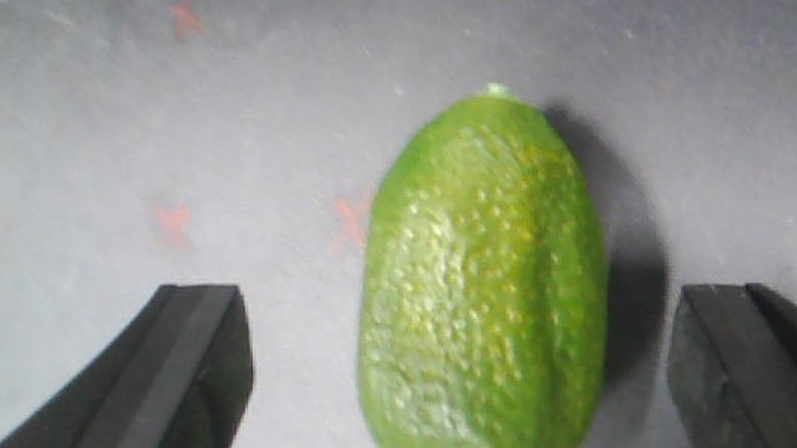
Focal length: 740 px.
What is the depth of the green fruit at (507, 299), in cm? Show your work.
Actual size ≈ 4.6 cm
Edge pixels: (364, 290), (604, 306)
Size in pixels = √((604 - 364)² + (306 - 290)²) = 241 px
Depth = focal length × actual size / size in pixels = 740 × 4.6 / 241 = 14.1 cm
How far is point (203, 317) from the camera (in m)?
0.100
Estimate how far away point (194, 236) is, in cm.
19.9
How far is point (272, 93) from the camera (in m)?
0.197
